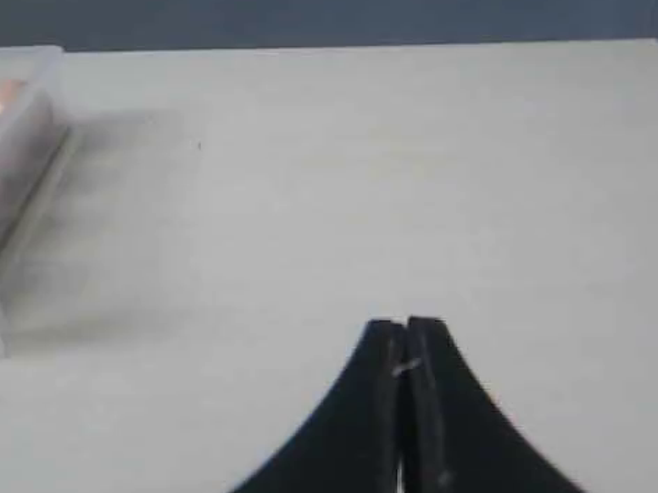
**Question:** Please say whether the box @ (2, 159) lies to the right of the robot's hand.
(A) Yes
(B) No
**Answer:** B

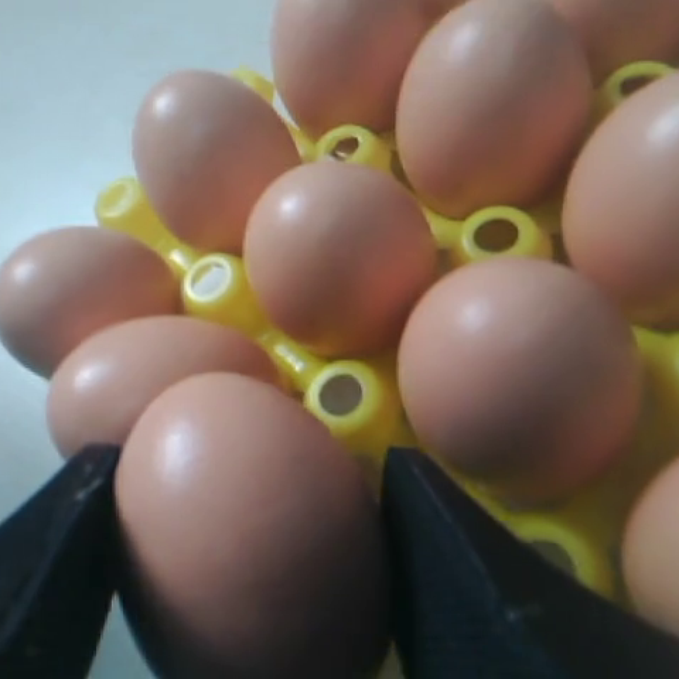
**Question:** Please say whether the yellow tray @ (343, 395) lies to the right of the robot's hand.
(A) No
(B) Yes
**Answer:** B

